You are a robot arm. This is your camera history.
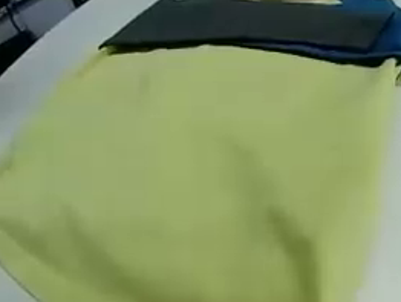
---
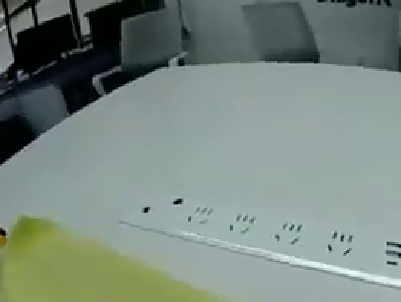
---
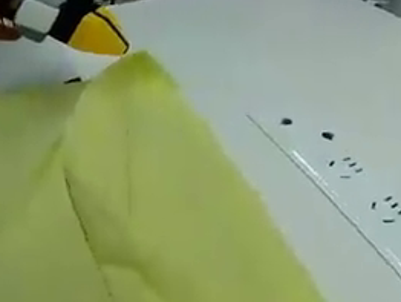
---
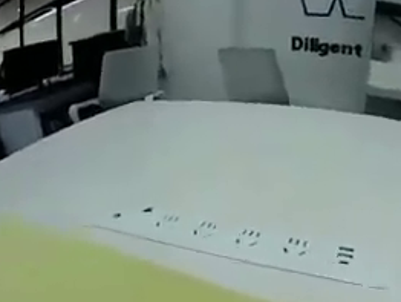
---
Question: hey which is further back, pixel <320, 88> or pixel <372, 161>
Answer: I think pixel <320, 88>.

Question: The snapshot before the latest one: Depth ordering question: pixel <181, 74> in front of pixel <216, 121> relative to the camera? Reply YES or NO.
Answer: NO

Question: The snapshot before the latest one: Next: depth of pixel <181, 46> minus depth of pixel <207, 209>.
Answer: 0.194 m behind.

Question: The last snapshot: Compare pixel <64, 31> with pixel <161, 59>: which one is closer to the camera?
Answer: It looks like pixel <161, 59> is nearer.

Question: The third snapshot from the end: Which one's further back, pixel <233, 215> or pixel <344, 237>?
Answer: Pixel <233, 215> is farther.

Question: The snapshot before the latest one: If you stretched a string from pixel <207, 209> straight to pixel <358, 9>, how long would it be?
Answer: My estimate is 0.688 m.

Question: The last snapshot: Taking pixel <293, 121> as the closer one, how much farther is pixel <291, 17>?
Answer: Pixel <291, 17> is farther by 1.582 m.

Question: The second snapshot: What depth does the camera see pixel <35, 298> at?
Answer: Estimated at 0.225 m.

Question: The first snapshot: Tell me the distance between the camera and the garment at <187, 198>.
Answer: It's about 0.171 m away.

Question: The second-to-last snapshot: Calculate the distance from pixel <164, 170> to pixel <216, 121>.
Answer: Close to 0.067 m.

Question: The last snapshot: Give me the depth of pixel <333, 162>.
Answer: It's roughly 0.421 m from the lens.

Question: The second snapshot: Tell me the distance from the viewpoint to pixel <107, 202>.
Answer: Roughly 0.345 m from the viewpoint.

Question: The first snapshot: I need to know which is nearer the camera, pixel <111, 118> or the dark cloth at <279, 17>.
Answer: Going with pixel <111, 118>.

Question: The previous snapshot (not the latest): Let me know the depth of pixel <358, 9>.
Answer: 0.640 m.

